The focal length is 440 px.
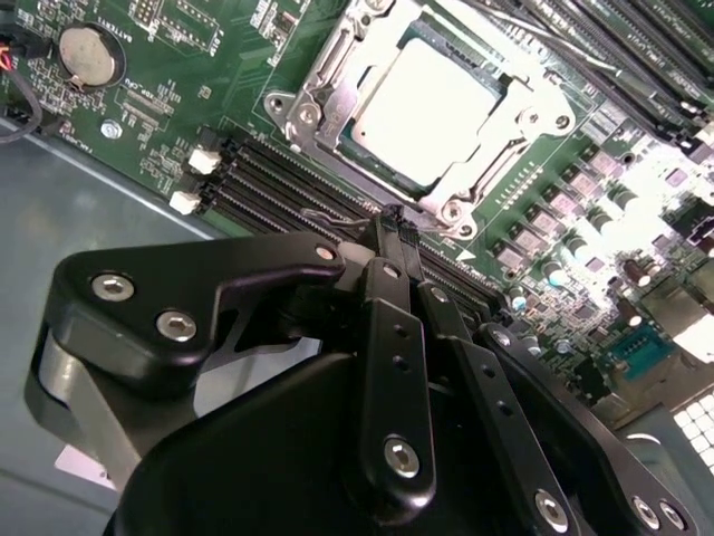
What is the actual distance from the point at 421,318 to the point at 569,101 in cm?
10.8

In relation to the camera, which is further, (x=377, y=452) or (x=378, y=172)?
(x=378, y=172)

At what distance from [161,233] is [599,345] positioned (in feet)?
0.710

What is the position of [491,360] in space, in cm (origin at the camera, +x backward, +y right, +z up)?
(-10.0, 3.1, -2.1)

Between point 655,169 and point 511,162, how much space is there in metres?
0.059

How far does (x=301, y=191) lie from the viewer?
18.5 cm

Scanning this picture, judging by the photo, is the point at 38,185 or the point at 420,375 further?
the point at 38,185

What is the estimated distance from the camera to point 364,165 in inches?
7.02

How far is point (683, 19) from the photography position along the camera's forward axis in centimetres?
14.5

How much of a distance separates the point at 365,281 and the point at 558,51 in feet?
0.368

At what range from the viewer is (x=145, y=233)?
0.192 metres

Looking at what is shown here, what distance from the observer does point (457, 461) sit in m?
0.076

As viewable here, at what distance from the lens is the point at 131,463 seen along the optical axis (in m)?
0.062

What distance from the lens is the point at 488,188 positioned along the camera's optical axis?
0.177 metres

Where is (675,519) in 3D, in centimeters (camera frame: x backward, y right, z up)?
(-7.9, 5.8, -4.6)

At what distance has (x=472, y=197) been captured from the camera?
18.0 centimetres

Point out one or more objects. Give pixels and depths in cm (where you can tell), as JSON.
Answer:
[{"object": "cpu cover", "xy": [509, 96], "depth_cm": 15.7}, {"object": "thin wire locking levers", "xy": [330, 218]}]

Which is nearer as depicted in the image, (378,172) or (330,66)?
(330,66)
